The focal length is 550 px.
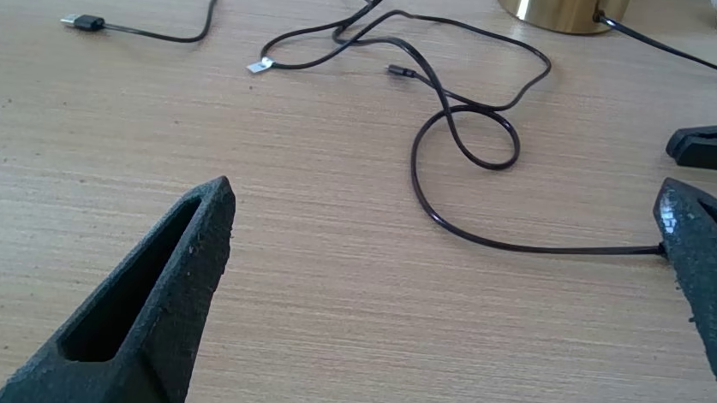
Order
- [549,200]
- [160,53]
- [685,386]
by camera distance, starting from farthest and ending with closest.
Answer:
1. [160,53]
2. [549,200]
3. [685,386]

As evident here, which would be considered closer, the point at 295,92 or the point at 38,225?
the point at 38,225

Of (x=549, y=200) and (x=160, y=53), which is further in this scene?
(x=160, y=53)

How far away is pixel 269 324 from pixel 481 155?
0.622ft

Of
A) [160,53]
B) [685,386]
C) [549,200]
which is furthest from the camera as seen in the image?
[160,53]

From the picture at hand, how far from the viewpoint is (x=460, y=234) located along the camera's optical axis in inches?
13.04

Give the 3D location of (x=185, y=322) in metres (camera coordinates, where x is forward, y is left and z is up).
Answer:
(0.094, 0.028, -0.020)

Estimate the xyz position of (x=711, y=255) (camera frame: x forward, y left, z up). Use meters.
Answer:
(0.096, -0.064, -0.010)

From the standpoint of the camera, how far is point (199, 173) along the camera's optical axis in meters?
0.361

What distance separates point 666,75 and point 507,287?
28.4cm

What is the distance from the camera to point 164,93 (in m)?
0.416

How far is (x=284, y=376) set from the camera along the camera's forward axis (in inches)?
10.59

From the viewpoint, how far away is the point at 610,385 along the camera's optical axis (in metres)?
0.270

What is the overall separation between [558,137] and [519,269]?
0.430 feet

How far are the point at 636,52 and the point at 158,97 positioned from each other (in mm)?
404

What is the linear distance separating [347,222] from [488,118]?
0.487ft

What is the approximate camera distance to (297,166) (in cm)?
36.9

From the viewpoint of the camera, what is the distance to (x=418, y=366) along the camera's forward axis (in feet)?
0.903

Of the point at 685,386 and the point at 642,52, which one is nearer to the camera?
the point at 685,386

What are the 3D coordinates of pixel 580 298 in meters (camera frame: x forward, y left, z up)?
(0.307, -0.126, -0.055)

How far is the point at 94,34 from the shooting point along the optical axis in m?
0.464

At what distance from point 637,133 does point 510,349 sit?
8.78 inches

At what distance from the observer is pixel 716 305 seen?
0.308ft
